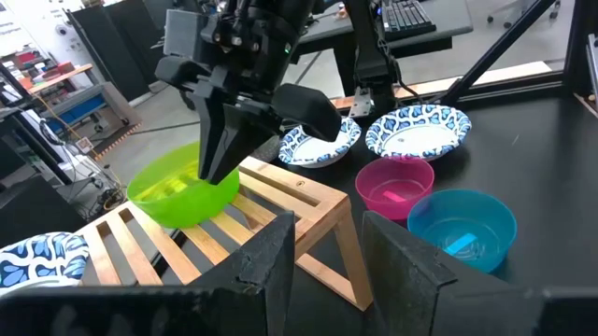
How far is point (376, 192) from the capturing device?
0.512m

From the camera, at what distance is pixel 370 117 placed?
732 mm

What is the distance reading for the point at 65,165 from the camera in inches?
118.30

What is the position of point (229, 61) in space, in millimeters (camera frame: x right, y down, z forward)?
(-58, -88, 242)

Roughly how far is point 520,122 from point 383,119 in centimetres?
24.7

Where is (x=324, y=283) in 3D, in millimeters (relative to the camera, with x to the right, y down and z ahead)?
(31, 149, 400)

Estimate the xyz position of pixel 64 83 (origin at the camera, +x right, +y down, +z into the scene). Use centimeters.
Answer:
(-326.5, -120.4, 412.8)

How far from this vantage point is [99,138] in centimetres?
424.8

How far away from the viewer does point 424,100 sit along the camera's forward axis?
2.324 ft

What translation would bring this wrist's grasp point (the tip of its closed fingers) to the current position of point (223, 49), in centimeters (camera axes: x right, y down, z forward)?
(-6.9, -11.2, 12.0)

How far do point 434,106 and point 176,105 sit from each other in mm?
4764

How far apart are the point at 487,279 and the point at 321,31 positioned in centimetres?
117.8

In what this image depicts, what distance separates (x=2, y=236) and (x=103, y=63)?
3.805 meters

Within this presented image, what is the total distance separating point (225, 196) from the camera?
0.309m

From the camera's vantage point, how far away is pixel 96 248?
316 millimetres

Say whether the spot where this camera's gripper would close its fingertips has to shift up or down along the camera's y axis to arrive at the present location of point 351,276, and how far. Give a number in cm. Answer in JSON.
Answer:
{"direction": "down", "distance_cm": 9.6}

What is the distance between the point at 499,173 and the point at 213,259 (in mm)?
445

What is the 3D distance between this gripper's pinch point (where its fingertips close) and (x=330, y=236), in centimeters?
37.3

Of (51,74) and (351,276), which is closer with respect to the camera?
(351,276)

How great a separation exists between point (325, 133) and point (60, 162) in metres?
3.629

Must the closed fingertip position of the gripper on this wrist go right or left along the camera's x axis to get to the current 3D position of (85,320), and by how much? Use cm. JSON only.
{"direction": "left", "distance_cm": 3.6}

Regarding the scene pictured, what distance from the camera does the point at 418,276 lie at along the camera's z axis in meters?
0.065

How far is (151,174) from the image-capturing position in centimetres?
34.3

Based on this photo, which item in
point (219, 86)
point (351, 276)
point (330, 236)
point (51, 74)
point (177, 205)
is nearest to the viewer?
point (219, 86)

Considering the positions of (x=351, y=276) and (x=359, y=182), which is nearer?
(x=351, y=276)

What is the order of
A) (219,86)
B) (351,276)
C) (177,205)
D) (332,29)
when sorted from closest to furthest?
1. (219,86)
2. (177,205)
3. (351,276)
4. (332,29)

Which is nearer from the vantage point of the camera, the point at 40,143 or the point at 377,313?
the point at 377,313
